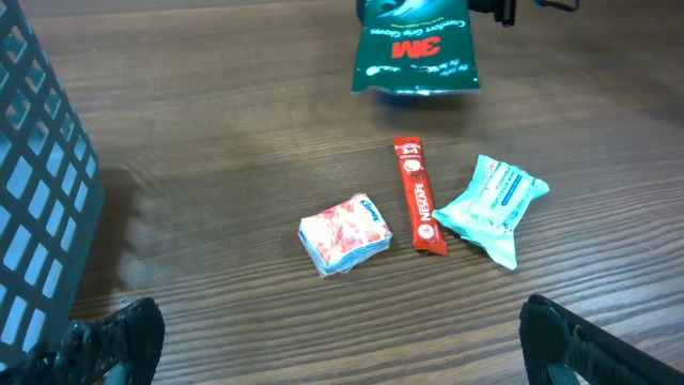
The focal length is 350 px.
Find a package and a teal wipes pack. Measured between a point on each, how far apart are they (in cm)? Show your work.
Package: at (345, 234), depth ≈ 30.3 cm
Teal wipes pack: at (483, 214), depth ≈ 32.0 cm
Offset across the image ≈ 12.9 cm
Depth offset = 32.0 − 30.3 = 1.7 cm
Straight-line distance = √(offset across the image² + depth offset²) = √(12.9² + 1.7²) = 13.0 cm
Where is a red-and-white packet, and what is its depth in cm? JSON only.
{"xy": [429, 239], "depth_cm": 32.3}
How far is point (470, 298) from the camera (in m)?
0.306
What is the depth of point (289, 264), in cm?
31.4
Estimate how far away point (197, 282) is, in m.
0.299
